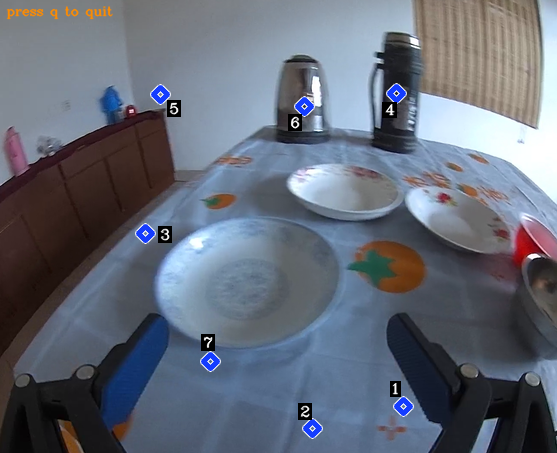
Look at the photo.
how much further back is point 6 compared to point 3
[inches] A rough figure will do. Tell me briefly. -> Point 6 is more remote from the camera than point 3 by 12 in.
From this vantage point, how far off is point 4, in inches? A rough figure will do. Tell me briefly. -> Point 4 lies at roughly 22 in from the camera.
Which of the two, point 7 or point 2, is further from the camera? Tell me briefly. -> Between point 7 and point 2, the object deeper in the scene is point 7.
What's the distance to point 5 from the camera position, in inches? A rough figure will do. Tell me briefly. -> Point 5 sits 83 in from the camera.
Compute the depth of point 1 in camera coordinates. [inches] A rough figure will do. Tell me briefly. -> The z-distance from the camera to point 1 is 6 in.
